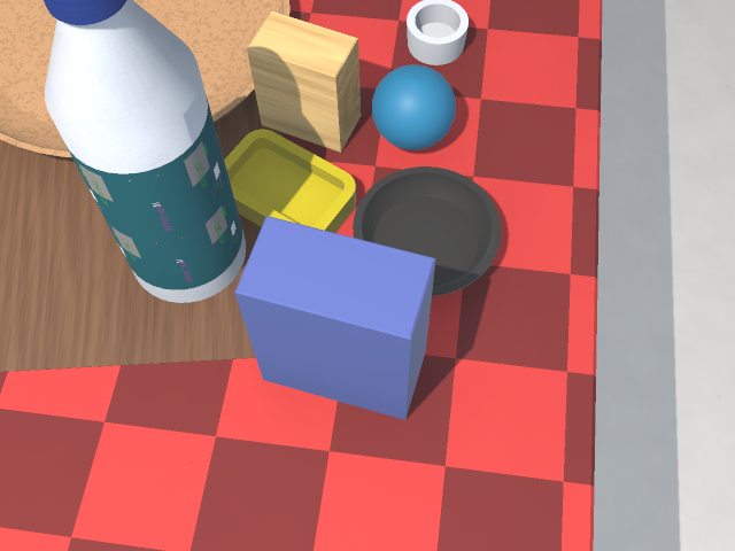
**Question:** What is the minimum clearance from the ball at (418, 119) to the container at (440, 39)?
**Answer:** around 2.9 cm

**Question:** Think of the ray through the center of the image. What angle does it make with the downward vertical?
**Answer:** around 28 deg

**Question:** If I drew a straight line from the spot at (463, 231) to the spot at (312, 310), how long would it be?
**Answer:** around 15.1 cm

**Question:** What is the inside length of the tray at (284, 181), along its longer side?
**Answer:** around 6.1 cm

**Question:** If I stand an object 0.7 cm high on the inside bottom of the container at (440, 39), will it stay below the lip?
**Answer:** yes

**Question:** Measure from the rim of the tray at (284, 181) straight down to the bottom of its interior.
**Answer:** around 0.9 cm

